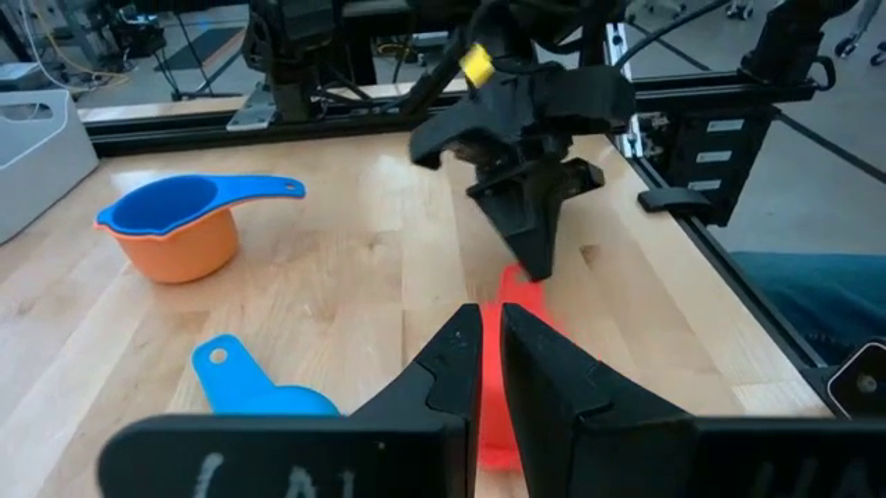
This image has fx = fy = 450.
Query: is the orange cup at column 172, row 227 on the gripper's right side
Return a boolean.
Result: False
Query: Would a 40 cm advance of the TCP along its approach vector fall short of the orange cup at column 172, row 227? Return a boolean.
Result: False
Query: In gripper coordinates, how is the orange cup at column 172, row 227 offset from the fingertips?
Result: 20.2 cm to the left / 3.4 cm down / 20.1 cm forward
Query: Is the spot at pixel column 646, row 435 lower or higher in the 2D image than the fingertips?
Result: Lower
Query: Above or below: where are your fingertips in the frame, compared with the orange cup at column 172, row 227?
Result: Below
